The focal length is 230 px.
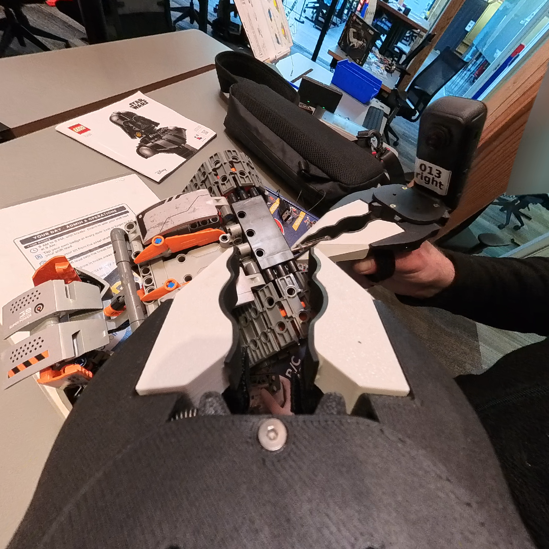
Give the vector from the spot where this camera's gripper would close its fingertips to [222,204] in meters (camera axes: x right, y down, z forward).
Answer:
(-0.036, -0.032, 0.006)

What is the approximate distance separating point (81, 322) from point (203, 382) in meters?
0.132

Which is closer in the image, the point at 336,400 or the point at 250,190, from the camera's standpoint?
the point at 336,400

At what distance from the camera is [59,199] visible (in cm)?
30.8

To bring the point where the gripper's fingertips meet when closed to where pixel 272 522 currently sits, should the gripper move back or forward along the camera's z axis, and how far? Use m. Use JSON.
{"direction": "back", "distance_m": 0.113}

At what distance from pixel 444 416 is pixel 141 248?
0.172 m

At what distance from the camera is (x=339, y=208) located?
0.242 m

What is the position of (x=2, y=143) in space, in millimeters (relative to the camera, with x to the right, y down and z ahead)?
(-380, -183, 322)

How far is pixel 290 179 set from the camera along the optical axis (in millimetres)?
430

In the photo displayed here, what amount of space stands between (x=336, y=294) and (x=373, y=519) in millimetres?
66

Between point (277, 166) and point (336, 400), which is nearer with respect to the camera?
point (336, 400)

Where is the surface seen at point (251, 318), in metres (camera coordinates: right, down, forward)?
(-0.014, 0.026, 0.140)

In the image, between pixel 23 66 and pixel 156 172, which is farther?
pixel 23 66

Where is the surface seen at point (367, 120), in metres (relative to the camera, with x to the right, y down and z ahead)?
(0.538, -0.891, 1.332)

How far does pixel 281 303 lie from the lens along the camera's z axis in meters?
0.136

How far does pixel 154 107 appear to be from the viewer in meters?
0.465

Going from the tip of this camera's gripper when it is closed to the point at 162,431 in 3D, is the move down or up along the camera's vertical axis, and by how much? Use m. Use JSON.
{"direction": "down", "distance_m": 0.049}

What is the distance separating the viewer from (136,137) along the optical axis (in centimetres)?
40.6

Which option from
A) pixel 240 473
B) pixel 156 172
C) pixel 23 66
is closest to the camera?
pixel 240 473

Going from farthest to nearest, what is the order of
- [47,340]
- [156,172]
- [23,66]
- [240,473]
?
1. [23,66]
2. [156,172]
3. [47,340]
4. [240,473]

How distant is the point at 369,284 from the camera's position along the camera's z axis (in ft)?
0.864

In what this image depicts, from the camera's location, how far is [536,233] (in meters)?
3.120

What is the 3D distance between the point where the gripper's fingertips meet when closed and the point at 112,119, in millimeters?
465

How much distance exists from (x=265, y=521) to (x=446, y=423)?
0.149 feet

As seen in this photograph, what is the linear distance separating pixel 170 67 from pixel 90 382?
760mm

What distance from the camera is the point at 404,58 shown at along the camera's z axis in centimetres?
337.2

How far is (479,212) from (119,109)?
1.500 meters
